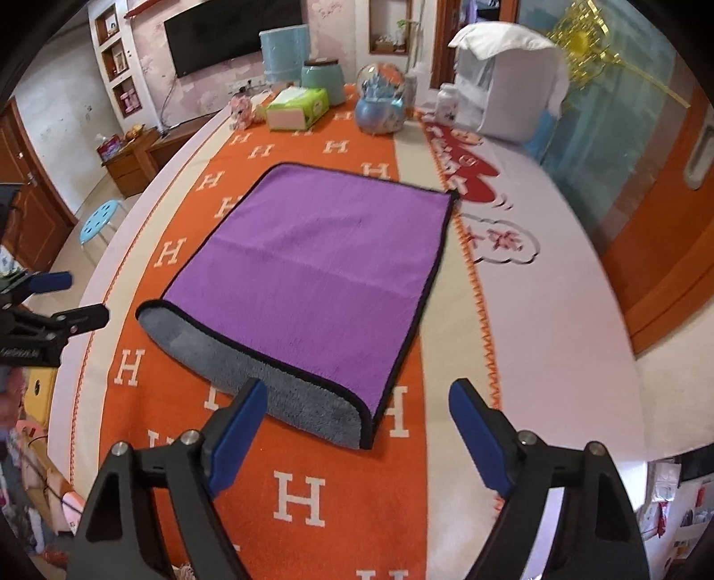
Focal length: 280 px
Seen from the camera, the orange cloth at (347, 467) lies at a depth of 20.0 centimetres.
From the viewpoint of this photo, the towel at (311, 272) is 29.4 centimetres away.
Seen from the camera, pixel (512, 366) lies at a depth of 24.1 centimetres.
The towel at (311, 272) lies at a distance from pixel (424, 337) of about 13.7 centimetres.
